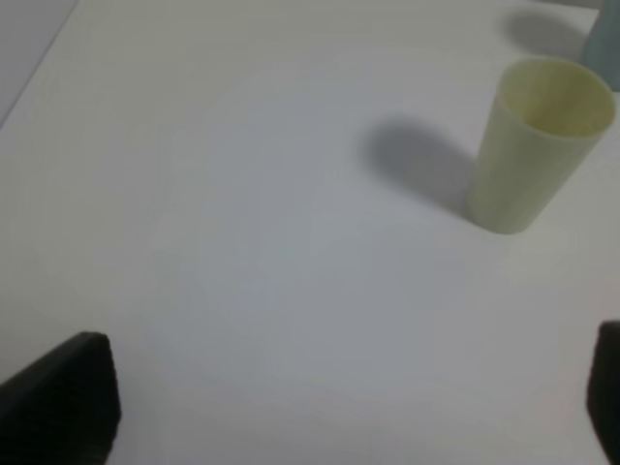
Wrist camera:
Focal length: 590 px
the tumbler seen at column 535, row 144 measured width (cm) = 6
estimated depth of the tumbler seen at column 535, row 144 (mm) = 308
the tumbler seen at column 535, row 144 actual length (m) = 0.12
